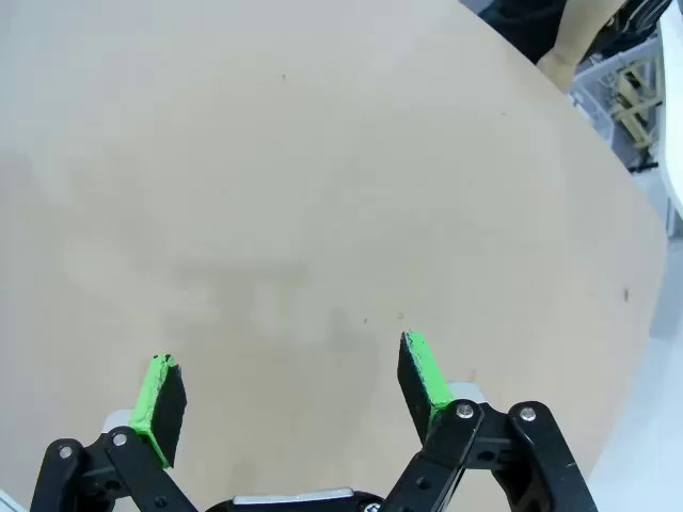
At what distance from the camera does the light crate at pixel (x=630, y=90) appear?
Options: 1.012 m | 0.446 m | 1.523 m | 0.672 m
1.523 m

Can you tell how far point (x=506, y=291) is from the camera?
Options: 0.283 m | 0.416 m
0.283 m

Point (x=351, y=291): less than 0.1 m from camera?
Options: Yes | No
No

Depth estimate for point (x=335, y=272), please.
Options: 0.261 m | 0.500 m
0.261 m

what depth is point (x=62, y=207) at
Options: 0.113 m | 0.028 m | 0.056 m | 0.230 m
0.230 m

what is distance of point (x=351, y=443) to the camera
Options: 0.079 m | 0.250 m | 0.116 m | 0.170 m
0.250 m

